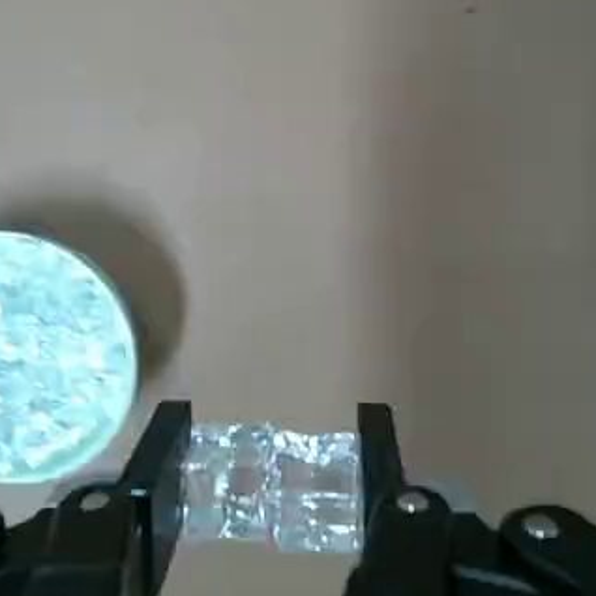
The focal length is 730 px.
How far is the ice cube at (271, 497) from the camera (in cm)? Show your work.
Actual size ≈ 2.1 cm
Edges: (269, 543), (276, 427)
Size in the image = √((276 - 269)² + (543 - 427)²) = 116 px
Distance = focal length × actual size / size in the image = 730 × 2.1 / 116 = 13.2 cm
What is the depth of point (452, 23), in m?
0.405
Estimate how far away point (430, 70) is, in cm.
40.8
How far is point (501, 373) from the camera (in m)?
0.428
